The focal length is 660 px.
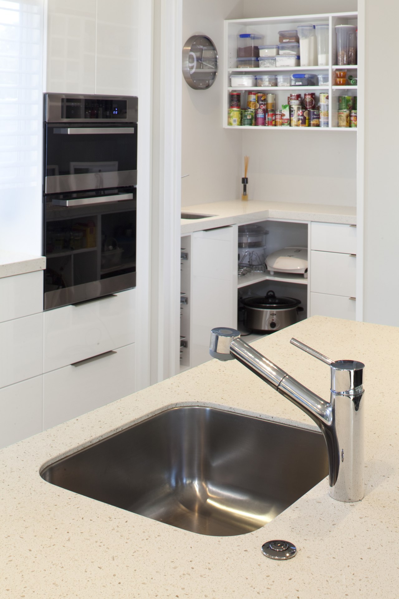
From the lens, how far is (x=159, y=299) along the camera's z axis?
322 centimetres

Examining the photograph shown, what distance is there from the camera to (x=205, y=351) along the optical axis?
381 cm

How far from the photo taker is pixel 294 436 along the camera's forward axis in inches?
46.9

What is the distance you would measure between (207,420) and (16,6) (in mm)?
1860

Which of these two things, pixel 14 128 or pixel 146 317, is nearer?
pixel 14 128

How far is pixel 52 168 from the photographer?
2598 millimetres

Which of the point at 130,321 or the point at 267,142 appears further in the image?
the point at 267,142

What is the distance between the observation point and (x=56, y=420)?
2.74 m

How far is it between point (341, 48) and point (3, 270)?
2780 millimetres

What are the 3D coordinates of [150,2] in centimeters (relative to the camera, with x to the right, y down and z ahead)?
(-22, -132, 294)

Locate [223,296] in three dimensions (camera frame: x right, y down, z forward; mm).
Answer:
(146, -20, 3938)

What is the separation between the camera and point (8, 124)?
248 centimetres

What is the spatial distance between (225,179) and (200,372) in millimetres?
3587

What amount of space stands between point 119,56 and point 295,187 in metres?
2.29

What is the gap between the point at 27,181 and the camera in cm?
258

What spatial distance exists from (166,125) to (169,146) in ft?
0.31

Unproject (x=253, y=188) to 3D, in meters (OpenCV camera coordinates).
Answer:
(0.41, -0.85, 5.04)

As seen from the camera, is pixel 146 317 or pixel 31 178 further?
pixel 146 317

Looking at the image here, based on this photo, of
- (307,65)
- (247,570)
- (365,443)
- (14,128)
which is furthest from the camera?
(307,65)

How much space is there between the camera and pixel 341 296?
405 cm

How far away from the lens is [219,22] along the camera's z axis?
4.51 m

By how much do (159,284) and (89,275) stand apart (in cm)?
45

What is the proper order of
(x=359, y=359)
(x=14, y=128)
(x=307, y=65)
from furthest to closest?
1. (x=307, y=65)
2. (x=14, y=128)
3. (x=359, y=359)
